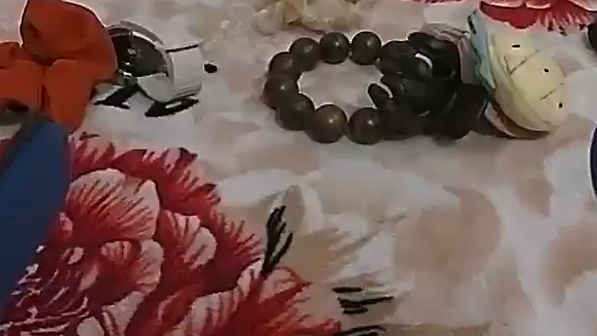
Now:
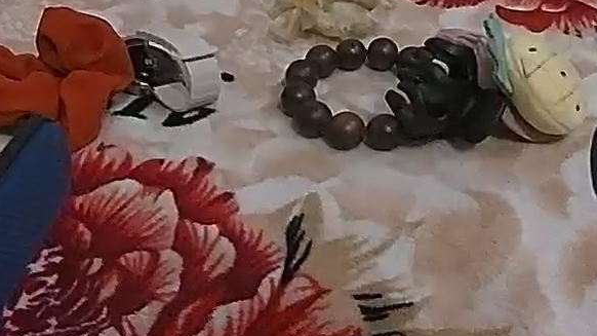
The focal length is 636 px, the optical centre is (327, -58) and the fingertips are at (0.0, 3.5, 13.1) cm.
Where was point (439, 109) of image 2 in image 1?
[422, 104]
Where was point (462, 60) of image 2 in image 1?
[445, 55]
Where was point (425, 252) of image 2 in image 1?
[405, 246]
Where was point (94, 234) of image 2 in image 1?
[76, 224]
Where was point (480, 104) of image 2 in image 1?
[463, 99]
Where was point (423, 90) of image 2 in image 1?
[405, 85]
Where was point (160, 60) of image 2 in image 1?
[144, 50]
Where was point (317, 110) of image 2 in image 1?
[300, 102]
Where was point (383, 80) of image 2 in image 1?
[366, 74]
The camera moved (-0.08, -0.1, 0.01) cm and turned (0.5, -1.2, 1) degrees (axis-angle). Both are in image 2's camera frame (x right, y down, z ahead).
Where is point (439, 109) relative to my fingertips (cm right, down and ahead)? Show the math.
Same point in image 1: (422, 104)
Lens distortion: small
With the camera's turn undone = (422, 104) rotated by (-0.5, 1.2, -1) degrees = (439, 109)
Disparity in x = 439 - 439 = 0 px, too small to triangulate
Depth by eye: about 30.0 cm
Right of the camera: about 5.5 cm
Down from the camera: about 8.2 cm
From the fingertips = (right, down, depth) - fingertips = (5.5, 8.2, 30.0) - (0.0, 3.5, 13.1) = (5.5, 4.7, 16.9) cm
Would closing now pinch that exact spot? no
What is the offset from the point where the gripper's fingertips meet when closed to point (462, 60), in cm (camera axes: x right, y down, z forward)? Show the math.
Same point in image 1: (445, 55)
Lens distortion: small
With the camera's turn undone = (445, 55) rotated by (-0.5, 1.2, -1) degrees = (461, 59)
Disparity in x = 461 - 462 = -1 px, too small to triangulate
Depth by eye: about 30.1 cm
Right of the camera: about 6.6 cm
Down from the camera: about 5.7 cm
From the fingertips = (right, down, depth) - fingertips = (6.6, 5.7, 30.1) - (0.0, 3.5, 13.1) = (6.6, 2.2, 17.0) cm
Would closing now pinch that exact spot? no
